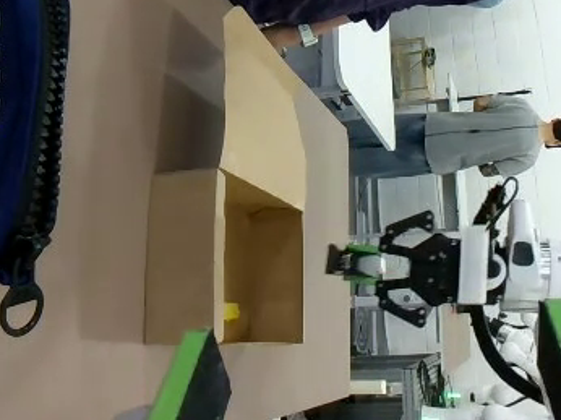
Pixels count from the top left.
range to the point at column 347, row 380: 1200mm
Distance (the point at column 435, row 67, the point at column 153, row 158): 4125mm
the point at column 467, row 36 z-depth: 4415mm
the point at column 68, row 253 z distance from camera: 510mm
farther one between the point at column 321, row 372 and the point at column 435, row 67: the point at column 435, row 67
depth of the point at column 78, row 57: 525mm
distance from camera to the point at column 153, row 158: 639mm
